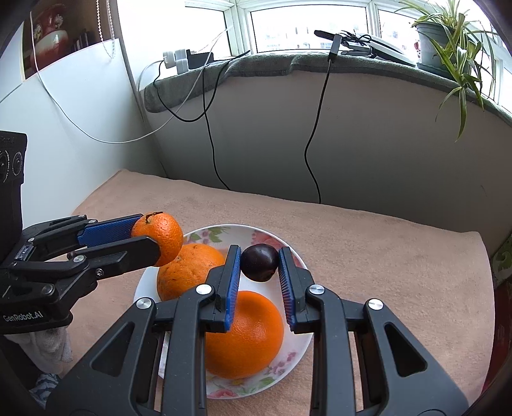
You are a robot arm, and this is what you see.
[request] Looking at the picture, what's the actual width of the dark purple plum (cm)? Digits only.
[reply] 2.2
